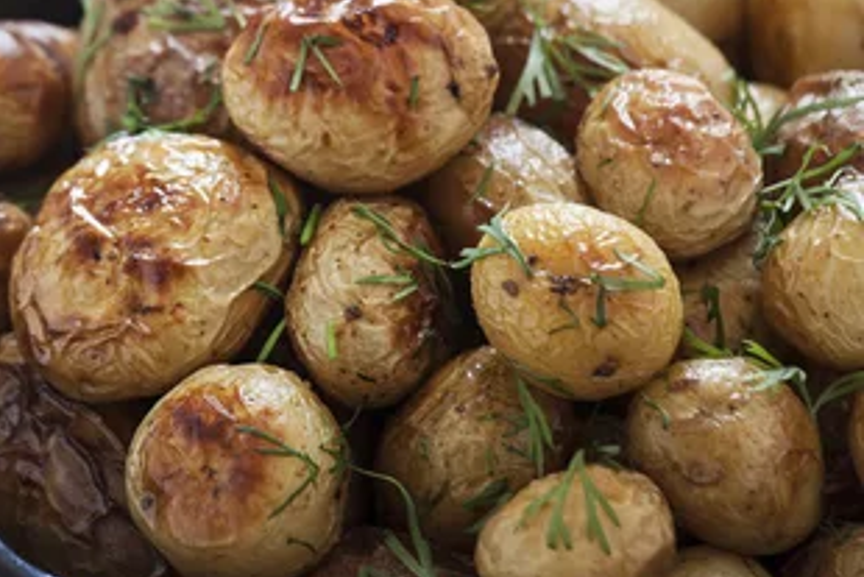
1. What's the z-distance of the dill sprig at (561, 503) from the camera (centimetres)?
The dill sprig at (561, 503) sits about 46.1 centimetres away.
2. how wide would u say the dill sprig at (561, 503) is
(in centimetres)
Just about 1.3 centimetres.
